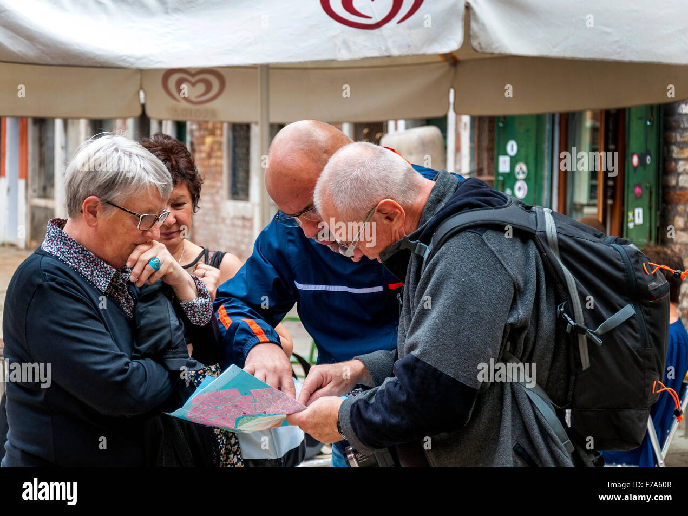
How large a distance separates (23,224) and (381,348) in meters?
17.2

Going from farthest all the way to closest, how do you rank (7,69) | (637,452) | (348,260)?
(7,69)
(637,452)
(348,260)

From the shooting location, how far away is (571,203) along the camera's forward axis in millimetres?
8451

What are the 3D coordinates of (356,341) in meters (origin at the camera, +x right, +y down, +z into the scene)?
(0.04, 0.28, 2.55)

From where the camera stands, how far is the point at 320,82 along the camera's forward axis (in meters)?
5.93

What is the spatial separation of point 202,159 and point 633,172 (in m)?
8.95

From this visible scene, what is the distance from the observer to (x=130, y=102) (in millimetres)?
5557

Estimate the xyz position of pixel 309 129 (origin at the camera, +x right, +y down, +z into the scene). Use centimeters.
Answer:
(-11, -41, 245)

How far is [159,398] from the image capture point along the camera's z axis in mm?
2027

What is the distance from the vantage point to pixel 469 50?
215 inches

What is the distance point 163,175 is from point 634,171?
608cm

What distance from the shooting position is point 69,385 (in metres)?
1.92

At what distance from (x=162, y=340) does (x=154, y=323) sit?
0.05 m

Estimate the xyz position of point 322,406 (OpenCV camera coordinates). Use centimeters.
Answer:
(-5, 37, 194)

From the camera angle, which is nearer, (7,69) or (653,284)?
(653,284)

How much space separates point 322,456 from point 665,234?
426cm

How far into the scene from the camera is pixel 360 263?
252 cm

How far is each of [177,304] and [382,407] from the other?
83 centimetres

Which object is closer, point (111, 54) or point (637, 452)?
point (111, 54)

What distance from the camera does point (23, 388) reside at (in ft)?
6.47

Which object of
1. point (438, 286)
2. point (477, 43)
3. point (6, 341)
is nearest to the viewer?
point (438, 286)

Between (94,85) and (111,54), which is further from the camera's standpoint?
(94,85)

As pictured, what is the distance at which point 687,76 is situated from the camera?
4465 mm
